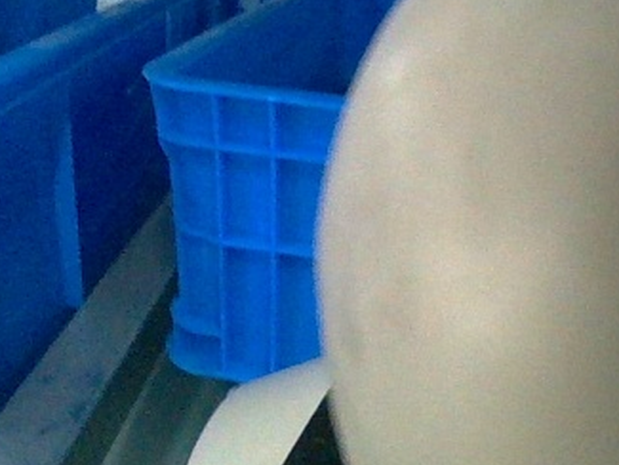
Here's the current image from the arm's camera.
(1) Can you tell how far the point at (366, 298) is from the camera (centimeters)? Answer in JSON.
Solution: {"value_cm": 6.5}
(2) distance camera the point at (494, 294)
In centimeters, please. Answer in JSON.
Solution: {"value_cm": 5.5}
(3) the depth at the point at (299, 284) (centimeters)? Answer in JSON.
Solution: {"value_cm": 37.0}
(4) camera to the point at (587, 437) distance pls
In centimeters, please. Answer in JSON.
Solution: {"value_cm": 5.1}
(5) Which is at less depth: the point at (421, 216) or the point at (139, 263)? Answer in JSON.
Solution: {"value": "point at (421, 216)"}
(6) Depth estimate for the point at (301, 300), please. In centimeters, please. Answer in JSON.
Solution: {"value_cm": 37.4}
